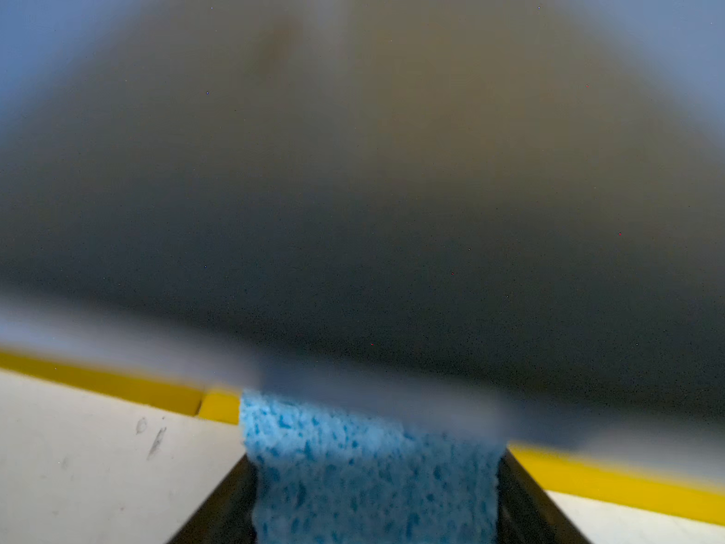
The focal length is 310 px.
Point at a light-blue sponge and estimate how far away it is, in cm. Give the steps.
Location: (363, 482)
Edges: (257, 470), (497, 495)
Size in the image = √((497 - 257)² + (495 - 470)²) = 241 px
True size ≈ 5.9 cm
Distance from the camera = focal length × true size / size in the image = 310 × 5.9 / 241 = 7.6 cm
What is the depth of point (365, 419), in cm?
8.2
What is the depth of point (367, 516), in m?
0.075
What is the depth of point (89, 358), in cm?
14.6
